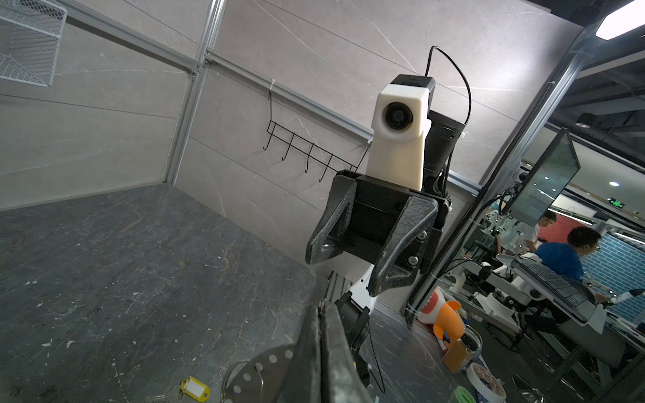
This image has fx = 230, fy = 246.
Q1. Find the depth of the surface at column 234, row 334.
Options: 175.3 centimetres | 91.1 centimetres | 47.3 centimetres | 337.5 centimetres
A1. 47.3 centimetres

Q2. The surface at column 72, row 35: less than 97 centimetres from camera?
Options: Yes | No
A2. Yes

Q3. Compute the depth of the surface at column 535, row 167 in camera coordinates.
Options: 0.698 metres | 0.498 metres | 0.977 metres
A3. 0.498 metres

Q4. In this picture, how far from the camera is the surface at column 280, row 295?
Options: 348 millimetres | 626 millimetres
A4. 626 millimetres

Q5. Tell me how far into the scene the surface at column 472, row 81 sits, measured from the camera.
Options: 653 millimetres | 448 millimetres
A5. 653 millimetres

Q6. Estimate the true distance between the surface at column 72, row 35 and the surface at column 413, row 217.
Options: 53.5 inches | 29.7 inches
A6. 29.7 inches

